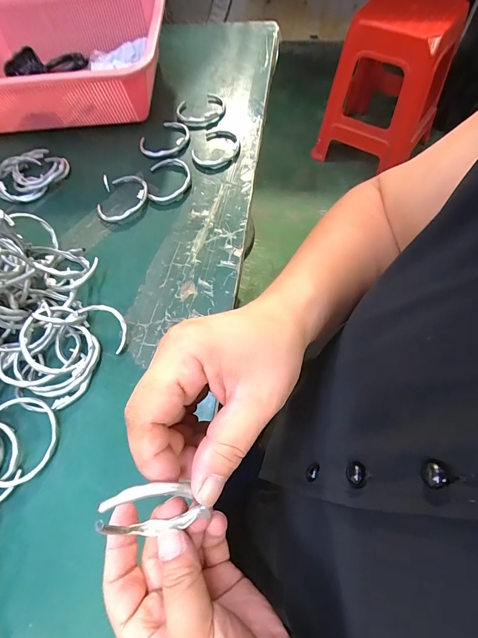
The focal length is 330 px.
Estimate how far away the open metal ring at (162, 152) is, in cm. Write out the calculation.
Endpoints: (144, 156), (187, 127)
Real size ≈ 6.7 cm
Size in pixels = √((187 - 144)² + (156 - 127)²) = 52 px
Depth = focal length · real size / size in pixels = 330 · 6.7 / 52 = 42.5 cm
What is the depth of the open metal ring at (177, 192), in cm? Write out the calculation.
Endpoints: (169, 158), (169, 204)
Real size ≈ 5.5 cm
Size in pixels = 204 - 158 = 46 px
Depth = focal length · real size / size in pixels = 330 · 5.5 / 46 = 39.5 cm
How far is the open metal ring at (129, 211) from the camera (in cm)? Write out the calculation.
Endpoints: (97, 204), (144, 204)
Real size ≈ 5.5 cm
Size in pixels = 144 - 97 = 47 px
Depth = focal length · real size / size in pixels = 330 · 5.5 / 47 = 38.6 cm
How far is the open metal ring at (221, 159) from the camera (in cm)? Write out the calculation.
Endpoints: (191, 150), (240, 150)
Real size ≈ 6.1 cm
Size in pixels = 240 - 191 = 49 px
Depth = focal length · real size / size in pixels = 330 · 6.1 / 49 = 41.1 cm
